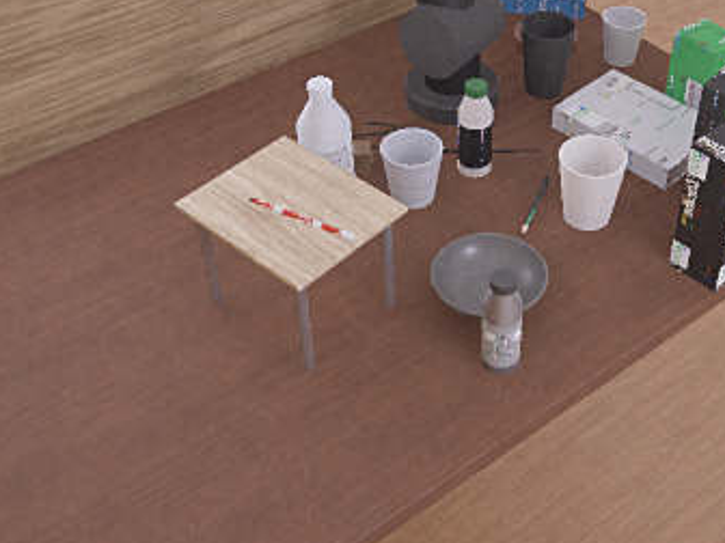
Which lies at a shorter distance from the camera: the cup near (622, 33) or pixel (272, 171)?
Pixel (272, 171) sits closer.
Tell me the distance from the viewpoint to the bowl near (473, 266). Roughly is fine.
4 feet or so.
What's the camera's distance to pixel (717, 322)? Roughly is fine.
I'd say 8 feet.
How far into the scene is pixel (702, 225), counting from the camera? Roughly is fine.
Pixel (702, 225) sits about 4 feet away.
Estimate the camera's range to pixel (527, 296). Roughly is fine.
Roughly 4 feet from the viewpoint.
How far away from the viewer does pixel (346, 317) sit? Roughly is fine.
4 feet, roughly.
